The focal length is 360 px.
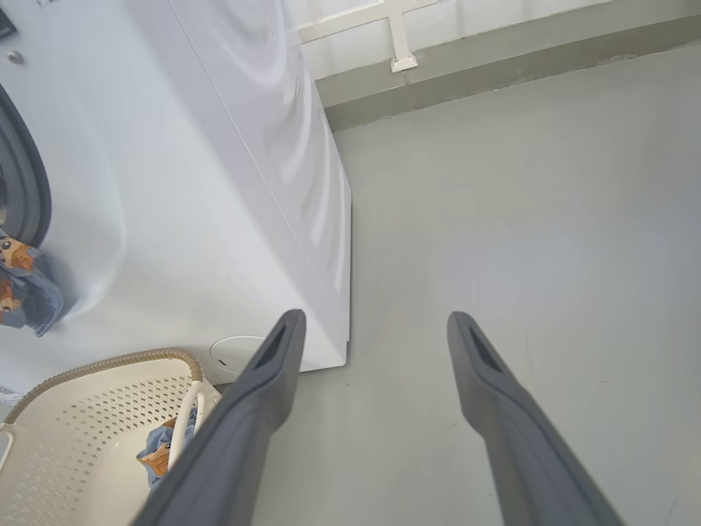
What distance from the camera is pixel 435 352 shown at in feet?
1.482

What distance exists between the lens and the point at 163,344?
424 millimetres

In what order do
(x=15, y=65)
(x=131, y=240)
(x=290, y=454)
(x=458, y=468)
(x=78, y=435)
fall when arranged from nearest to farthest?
(x=15, y=65)
(x=131, y=240)
(x=458, y=468)
(x=290, y=454)
(x=78, y=435)

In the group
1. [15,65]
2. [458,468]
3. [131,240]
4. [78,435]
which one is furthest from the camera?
[78,435]

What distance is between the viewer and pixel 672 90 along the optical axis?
662mm

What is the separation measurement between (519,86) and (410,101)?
0.259m

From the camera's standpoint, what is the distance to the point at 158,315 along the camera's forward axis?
1.256 feet

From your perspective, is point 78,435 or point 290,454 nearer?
point 290,454

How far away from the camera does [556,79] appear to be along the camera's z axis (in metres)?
0.815

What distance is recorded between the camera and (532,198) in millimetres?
582

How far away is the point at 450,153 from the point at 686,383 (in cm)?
53.7

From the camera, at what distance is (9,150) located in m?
0.266

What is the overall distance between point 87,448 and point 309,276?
1.296 ft

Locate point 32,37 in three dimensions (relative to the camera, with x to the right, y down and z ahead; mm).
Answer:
(-187, -133, 212)

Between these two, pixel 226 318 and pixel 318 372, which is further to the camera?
pixel 318 372

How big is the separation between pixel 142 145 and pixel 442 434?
38.1 cm

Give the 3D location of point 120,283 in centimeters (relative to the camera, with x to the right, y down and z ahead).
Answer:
(-21.5, 1.9, 34.7)

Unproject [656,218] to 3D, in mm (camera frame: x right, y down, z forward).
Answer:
(425, -62, 482)

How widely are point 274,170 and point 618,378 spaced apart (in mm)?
406

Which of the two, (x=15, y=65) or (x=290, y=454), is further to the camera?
(x=290, y=454)

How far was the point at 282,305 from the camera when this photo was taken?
0.366 meters

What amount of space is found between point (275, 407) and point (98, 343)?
0.444m

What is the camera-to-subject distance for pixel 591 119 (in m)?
0.676
